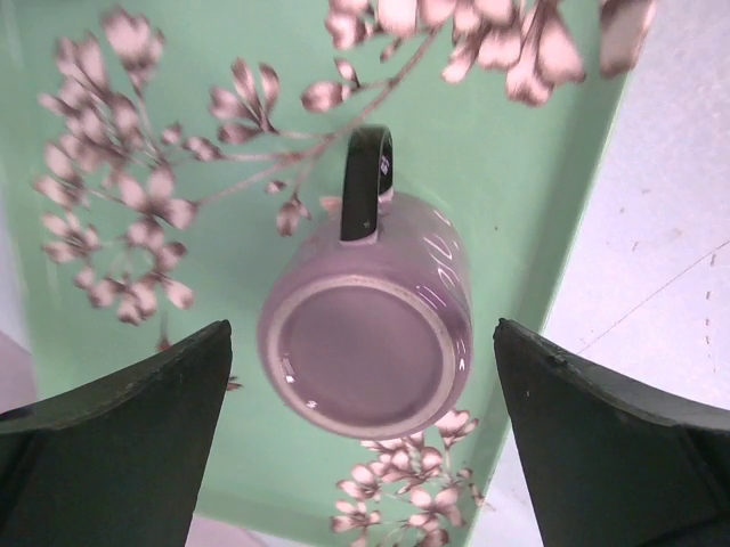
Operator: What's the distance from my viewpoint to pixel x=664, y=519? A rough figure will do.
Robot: 3 inches
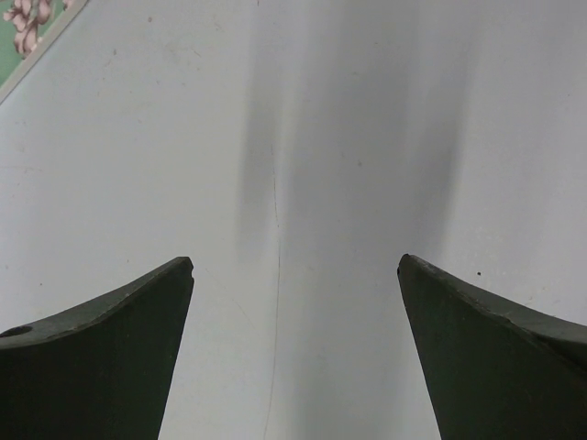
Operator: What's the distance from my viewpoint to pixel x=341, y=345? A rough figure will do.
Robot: 10 inches
